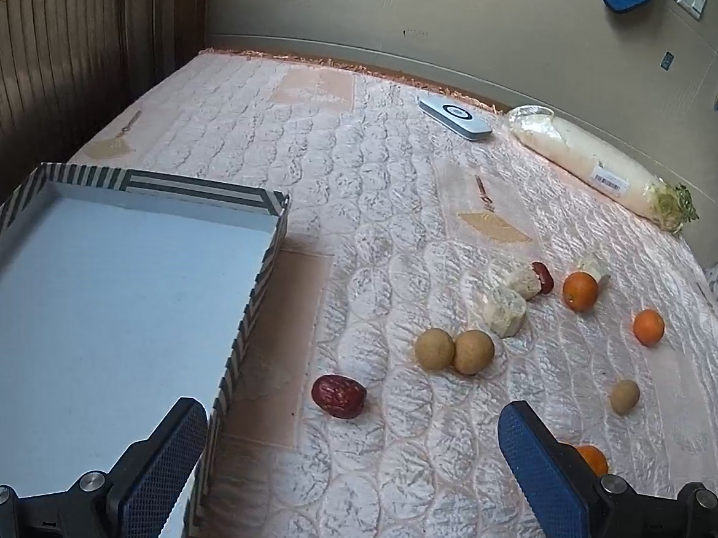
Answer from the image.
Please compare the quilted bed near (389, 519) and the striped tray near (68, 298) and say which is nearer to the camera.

Measured from the camera, the closer of the quilted bed near (389, 519) and the striped tray near (68, 298) is the quilted bed.

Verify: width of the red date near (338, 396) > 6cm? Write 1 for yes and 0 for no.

0

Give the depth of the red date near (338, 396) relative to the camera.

The distance between the lens and the red date near (338, 396) is 18.5cm.

